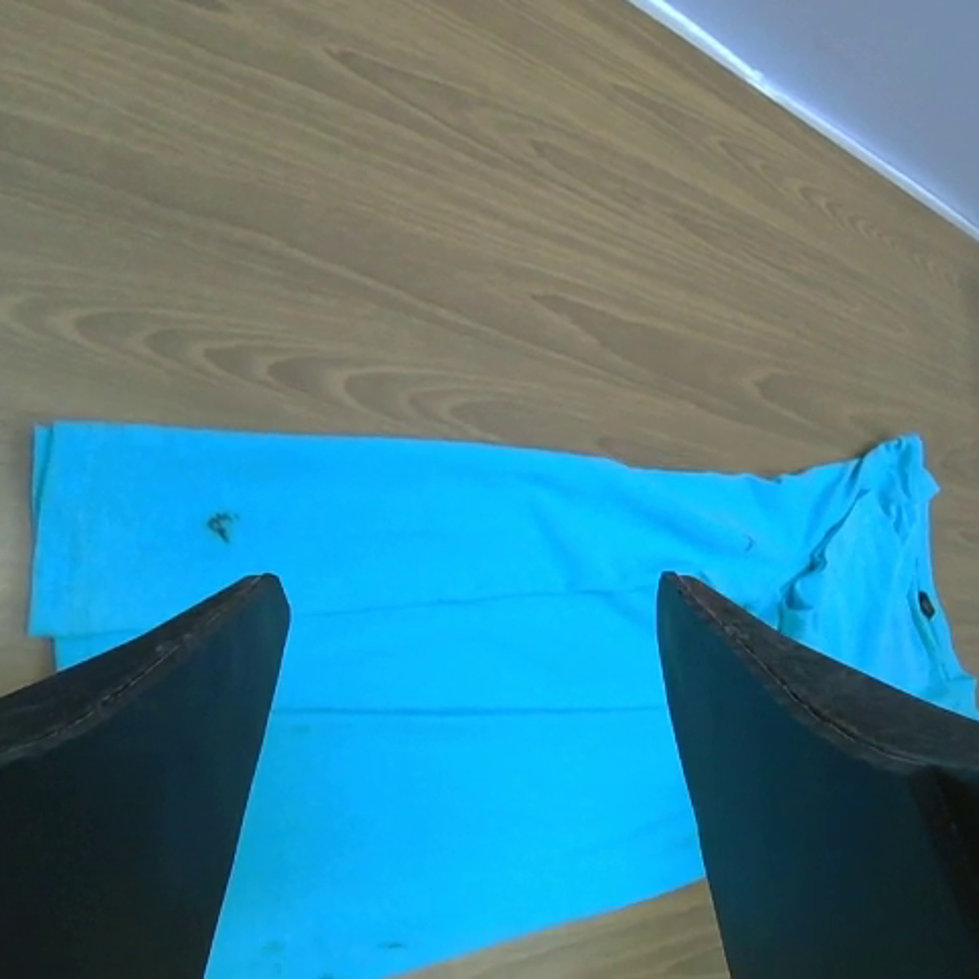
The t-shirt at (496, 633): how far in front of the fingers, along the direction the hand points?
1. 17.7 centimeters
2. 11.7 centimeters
2.
